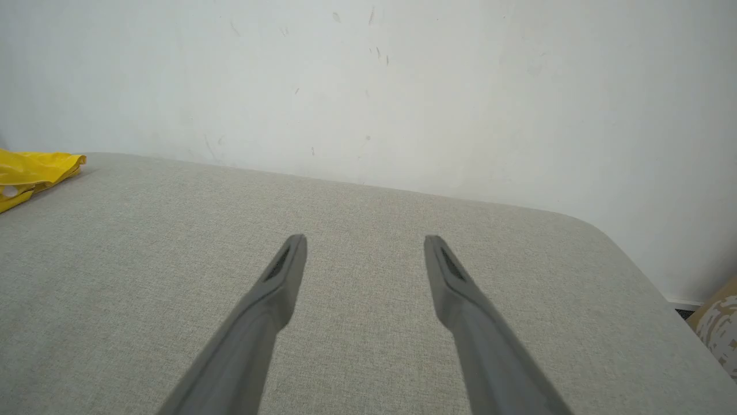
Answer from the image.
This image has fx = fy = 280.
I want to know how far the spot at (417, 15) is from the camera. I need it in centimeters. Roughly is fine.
Looks like 48cm.
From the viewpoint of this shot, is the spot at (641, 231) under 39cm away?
no
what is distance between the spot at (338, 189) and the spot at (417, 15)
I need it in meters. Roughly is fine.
Straight line: 0.32m.
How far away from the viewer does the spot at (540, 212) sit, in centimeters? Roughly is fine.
50cm, roughly.
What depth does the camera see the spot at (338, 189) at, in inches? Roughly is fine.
About 19in.
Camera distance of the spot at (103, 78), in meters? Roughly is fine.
Its depth is about 0.63m.
